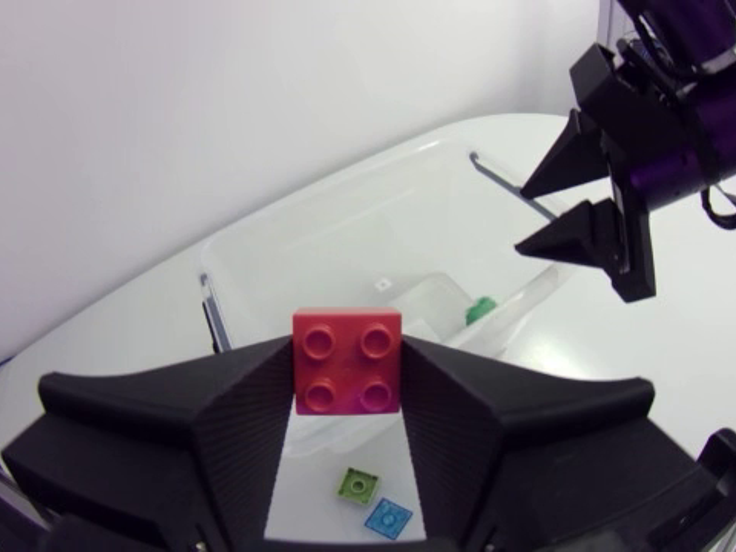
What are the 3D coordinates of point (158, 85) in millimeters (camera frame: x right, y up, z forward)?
(-280, 253, 353)

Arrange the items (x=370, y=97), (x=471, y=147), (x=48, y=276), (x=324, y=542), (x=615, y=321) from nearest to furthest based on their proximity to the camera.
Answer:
(x=324, y=542)
(x=471, y=147)
(x=615, y=321)
(x=48, y=276)
(x=370, y=97)

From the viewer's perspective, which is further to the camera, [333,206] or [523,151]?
[523,151]

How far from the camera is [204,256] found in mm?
254

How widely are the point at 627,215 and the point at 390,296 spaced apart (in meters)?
0.306

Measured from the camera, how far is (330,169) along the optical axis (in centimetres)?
63.0

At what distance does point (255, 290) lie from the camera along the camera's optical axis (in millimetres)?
310

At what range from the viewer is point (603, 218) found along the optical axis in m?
0.158

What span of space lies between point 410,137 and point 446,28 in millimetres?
254

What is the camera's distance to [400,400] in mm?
96

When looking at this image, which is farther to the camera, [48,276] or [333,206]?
[48,276]

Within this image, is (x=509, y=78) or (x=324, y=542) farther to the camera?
(x=509, y=78)

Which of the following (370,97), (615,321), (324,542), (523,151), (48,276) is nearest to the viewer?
(324,542)

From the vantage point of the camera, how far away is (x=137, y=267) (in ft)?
1.646

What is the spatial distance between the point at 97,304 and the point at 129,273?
0.275 feet

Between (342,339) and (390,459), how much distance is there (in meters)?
0.267

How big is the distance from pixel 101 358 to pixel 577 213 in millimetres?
582

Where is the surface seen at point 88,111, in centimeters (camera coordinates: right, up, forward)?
(-36.6, 21.1, 30.7)

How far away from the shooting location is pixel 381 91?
1.906 ft

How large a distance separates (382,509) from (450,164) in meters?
0.339

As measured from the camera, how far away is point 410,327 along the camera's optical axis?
1.312ft

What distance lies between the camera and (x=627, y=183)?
0.505ft

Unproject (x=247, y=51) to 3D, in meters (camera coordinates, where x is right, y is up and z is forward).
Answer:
(-0.169, 0.319, 0.399)
